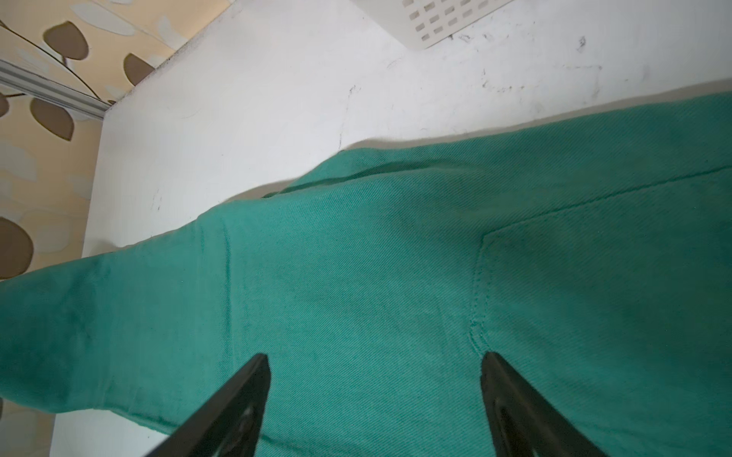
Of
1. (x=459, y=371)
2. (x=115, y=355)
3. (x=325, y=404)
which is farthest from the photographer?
(x=115, y=355)

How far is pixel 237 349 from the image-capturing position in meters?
0.247

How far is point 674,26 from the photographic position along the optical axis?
0.144 m

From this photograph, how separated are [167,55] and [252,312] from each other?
0.518m

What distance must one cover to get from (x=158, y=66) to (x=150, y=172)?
23.3 cm

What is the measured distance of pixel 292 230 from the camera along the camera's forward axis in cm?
23.7

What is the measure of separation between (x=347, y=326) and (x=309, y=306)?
0.130ft

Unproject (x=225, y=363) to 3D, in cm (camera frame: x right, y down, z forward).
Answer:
(-14.5, 13.2, 25.4)

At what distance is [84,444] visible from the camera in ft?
1.217

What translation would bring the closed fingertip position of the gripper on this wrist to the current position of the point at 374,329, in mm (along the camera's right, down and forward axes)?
(3, 22, 90)

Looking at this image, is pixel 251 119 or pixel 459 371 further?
pixel 251 119

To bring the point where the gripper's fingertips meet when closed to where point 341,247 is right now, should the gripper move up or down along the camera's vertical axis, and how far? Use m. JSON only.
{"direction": "up", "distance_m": 0.031}

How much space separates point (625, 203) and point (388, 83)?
18.2 centimetres

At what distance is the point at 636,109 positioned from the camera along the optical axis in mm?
141

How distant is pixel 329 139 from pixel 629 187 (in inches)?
8.50

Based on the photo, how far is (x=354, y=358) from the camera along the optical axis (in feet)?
0.619

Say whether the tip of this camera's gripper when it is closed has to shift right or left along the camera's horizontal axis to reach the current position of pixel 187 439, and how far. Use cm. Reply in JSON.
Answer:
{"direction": "left", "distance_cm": 4.1}

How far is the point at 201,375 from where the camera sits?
0.884 feet

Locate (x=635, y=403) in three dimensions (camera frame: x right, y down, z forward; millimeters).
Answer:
(129, 83, 125)

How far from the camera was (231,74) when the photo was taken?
0.349 meters

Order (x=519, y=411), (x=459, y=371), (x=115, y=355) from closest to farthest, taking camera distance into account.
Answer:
1. (x=519, y=411)
2. (x=459, y=371)
3. (x=115, y=355)

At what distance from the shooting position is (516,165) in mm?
166

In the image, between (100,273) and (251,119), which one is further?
(100,273)

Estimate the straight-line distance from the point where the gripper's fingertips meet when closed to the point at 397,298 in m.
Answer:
0.090

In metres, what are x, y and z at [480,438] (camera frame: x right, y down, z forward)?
(0.063, 0.117, 0.147)

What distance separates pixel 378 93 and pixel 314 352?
0.212 metres
